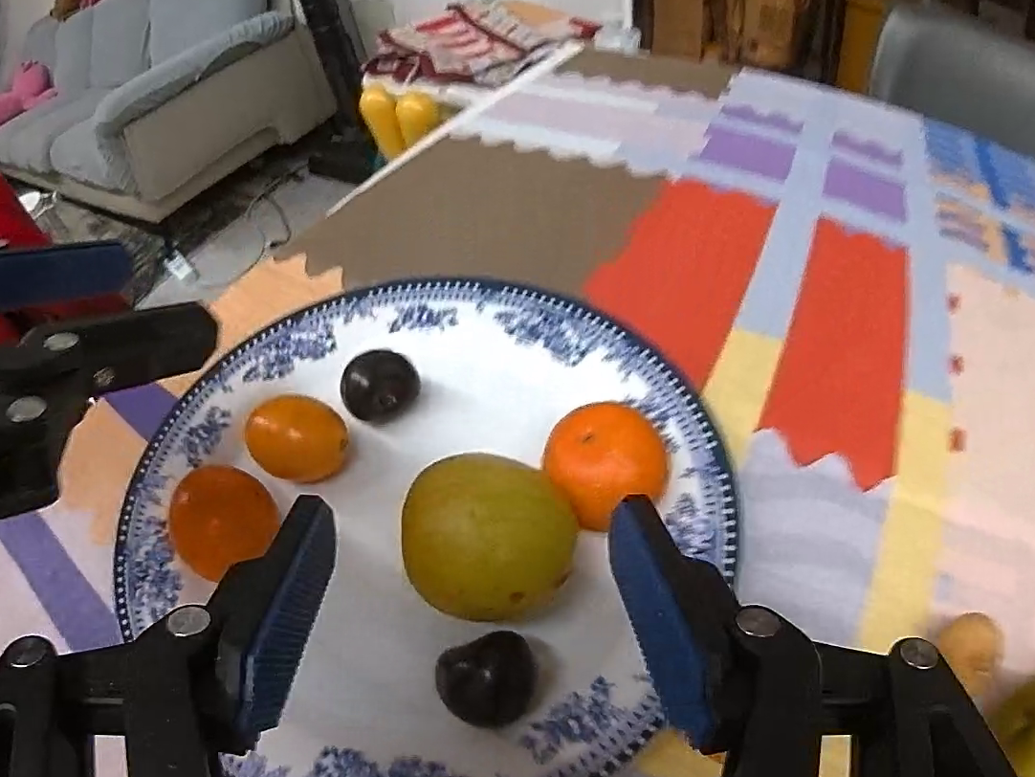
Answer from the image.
Prompt: what move in the camera's directions, left/right, up/down and forward/back, gets the big yellow-green fruit seen at x=487, y=528 to where the blue-patterned white plate seen at x=364, y=753 is? [centimeters]
Response: 3.3 left, 6.7 down and 0.7 back

Prompt: is the big yellow-green fruit seen at x=487, y=528 less than 2 cm across
True or false?
Response: false

